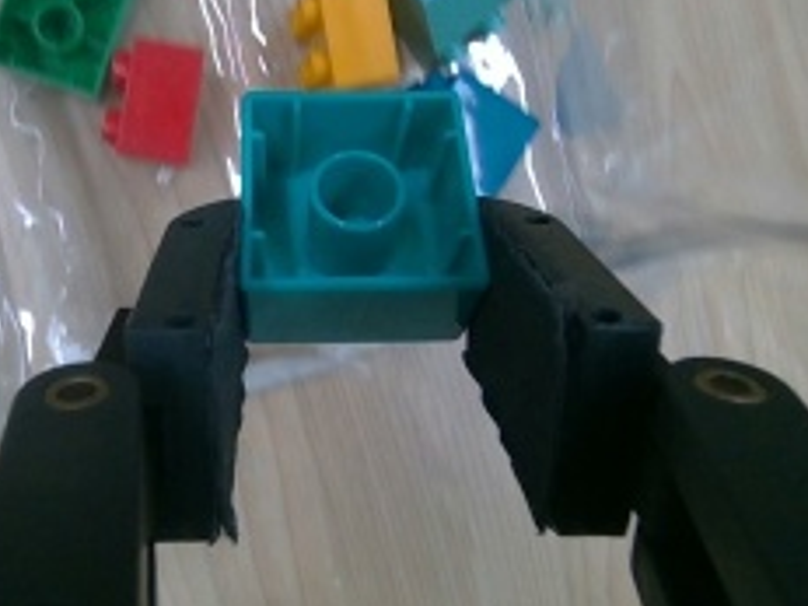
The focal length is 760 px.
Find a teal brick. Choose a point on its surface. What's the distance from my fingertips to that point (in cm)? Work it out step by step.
Where the fingertips would meet: at (356, 251), depth ≈ 11.2 cm
Teal brick: at (362, 208), depth ≈ 10.1 cm
Forward = object depth − fingertip depth = 10.1 − 11.2 = -1.1 cm
Right of the fingertips ≈ 0.0 cm
Down from the fingertips ≈ -0.6 cm
Total distance = √(forward² + right² + down²) = √((-1.1)² + 0.0² + (-0.6)²) = 1.3 cm
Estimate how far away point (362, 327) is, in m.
0.10
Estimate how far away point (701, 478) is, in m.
0.06
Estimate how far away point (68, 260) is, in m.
0.23
